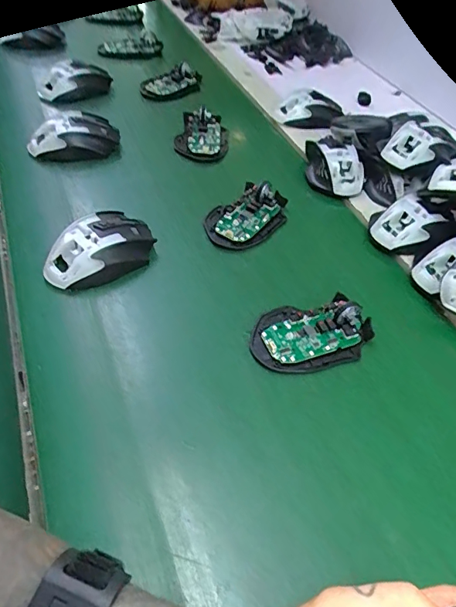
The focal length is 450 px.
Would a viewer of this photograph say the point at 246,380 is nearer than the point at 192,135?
Yes

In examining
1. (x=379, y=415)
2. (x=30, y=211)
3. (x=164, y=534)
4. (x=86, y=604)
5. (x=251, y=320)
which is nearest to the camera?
(x=86, y=604)

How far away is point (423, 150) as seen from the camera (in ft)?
1.792

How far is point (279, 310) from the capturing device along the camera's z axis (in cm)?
44.7

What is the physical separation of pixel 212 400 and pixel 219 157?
375 millimetres

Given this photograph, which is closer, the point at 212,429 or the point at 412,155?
the point at 212,429

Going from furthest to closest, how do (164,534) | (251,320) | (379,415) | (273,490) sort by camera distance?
(251,320), (379,415), (273,490), (164,534)

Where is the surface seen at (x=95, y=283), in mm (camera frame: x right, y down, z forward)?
(-132, -20, 452)

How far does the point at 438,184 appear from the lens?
1.625 ft

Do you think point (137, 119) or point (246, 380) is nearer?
point (246, 380)

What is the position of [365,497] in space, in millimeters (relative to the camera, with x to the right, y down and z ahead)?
(104, 147, 343)

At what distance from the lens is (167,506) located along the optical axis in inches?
12.50

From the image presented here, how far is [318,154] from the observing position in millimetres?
599

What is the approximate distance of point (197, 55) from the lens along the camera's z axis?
33.86 inches

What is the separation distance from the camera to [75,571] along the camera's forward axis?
22.2 centimetres

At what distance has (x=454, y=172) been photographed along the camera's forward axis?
20.06 inches

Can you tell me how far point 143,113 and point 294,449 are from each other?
0.564m

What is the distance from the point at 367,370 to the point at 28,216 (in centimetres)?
41.9

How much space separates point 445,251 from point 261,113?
0.386 meters

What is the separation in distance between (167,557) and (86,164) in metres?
0.481

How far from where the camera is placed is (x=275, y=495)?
0.340 meters

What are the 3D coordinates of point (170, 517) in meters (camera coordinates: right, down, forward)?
(-0.040, 0.148, 0.313)

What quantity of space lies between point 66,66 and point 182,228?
39.5cm
